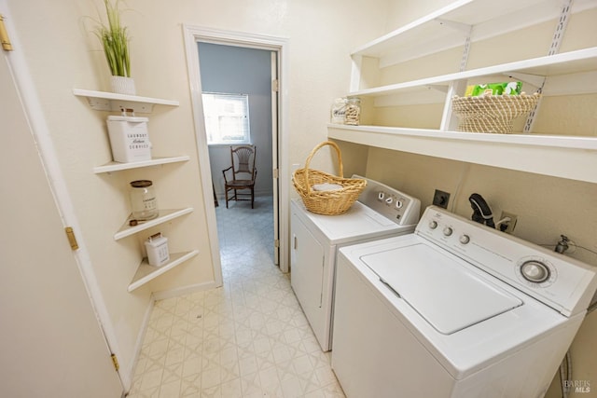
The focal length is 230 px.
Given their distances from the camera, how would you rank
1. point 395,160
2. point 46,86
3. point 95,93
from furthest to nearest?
point 395,160 → point 95,93 → point 46,86

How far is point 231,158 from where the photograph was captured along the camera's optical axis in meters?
4.24

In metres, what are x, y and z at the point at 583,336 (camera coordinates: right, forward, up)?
(1.19, 0.96, -0.58)

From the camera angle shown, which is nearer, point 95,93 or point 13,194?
point 13,194

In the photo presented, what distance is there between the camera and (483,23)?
1.20 metres

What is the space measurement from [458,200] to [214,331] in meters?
1.90

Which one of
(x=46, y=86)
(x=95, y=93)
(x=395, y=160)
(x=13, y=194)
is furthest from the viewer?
(x=395, y=160)

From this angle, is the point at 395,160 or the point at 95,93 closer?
the point at 95,93

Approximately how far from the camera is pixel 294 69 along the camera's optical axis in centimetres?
180

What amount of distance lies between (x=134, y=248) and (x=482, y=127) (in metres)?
2.16

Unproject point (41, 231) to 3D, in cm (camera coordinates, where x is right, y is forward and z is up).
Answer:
(-91, 82, -12)

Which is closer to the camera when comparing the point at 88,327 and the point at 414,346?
the point at 414,346

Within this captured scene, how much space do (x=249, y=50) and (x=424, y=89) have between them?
3479mm

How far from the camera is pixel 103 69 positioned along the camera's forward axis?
1.36m

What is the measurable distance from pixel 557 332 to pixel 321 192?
1.17 meters

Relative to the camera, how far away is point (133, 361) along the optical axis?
1.45 meters

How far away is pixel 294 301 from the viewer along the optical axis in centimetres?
200

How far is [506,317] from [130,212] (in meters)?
2.12

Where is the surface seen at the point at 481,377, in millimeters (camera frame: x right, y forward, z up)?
(523, 659, -508)

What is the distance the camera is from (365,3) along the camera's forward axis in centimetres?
180

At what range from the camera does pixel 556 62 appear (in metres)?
0.72

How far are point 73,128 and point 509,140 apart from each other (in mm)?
1770

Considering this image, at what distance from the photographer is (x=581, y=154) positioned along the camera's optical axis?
2.08ft
